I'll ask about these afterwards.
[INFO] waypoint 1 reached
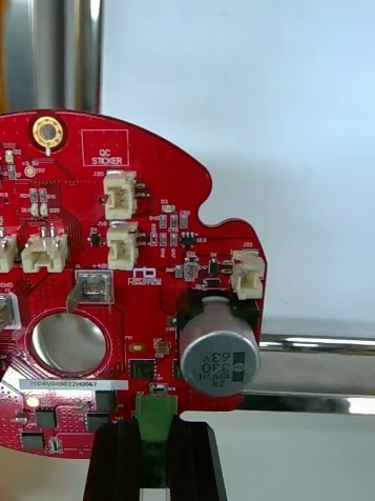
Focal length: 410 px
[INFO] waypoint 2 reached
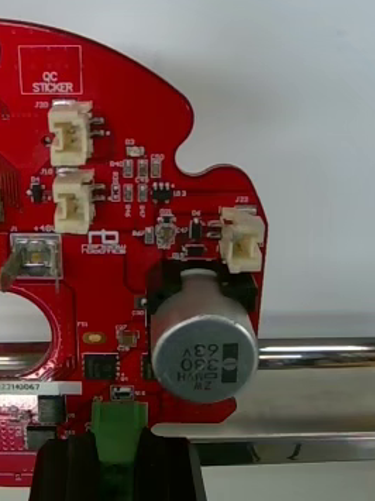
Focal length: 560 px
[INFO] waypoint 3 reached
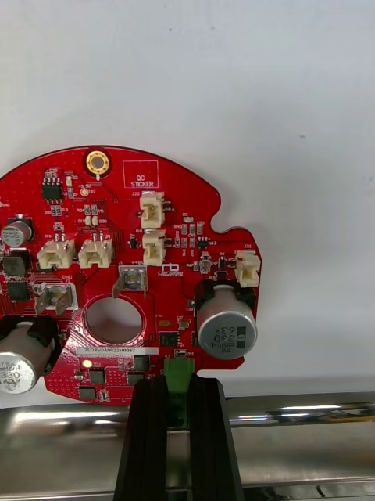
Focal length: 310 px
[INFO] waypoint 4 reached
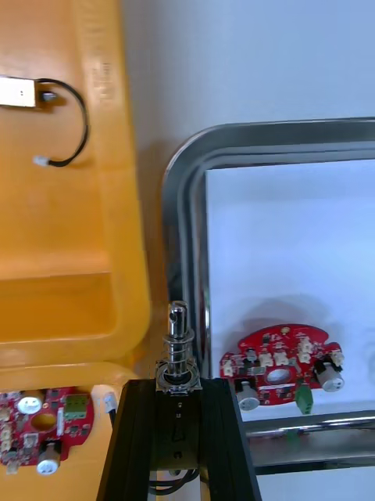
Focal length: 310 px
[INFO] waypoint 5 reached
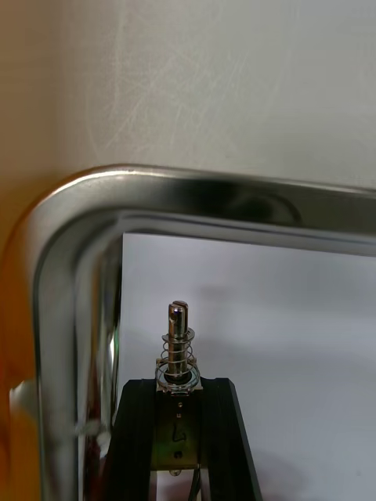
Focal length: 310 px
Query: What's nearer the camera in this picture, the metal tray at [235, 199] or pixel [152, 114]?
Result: The metal tray at [235, 199]
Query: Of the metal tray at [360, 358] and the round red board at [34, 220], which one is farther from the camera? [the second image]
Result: The metal tray
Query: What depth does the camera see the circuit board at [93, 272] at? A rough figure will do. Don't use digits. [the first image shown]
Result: Ten centimetres
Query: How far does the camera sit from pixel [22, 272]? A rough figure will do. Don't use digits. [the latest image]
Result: Nine centimetres
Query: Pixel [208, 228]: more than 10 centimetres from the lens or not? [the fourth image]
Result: Yes
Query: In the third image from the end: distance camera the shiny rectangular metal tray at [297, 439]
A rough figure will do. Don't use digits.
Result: Thirteen centimetres
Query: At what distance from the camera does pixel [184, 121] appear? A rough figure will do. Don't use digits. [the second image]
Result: Nine centimetres
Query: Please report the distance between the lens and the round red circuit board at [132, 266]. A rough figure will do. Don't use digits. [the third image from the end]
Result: Nine centimetres
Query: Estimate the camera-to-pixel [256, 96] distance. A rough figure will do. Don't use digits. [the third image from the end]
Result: Nine centimetres
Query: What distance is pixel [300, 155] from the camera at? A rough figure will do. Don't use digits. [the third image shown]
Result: Ten centimetres
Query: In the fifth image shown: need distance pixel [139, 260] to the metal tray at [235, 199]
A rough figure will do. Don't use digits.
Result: Five centimetres
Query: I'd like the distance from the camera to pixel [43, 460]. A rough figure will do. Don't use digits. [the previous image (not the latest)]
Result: Twenty-three centimetres
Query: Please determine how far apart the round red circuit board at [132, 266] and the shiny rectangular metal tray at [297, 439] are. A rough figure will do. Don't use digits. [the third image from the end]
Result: Ten centimetres
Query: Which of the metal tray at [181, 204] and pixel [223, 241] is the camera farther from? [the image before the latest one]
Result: Pixel [223, 241]
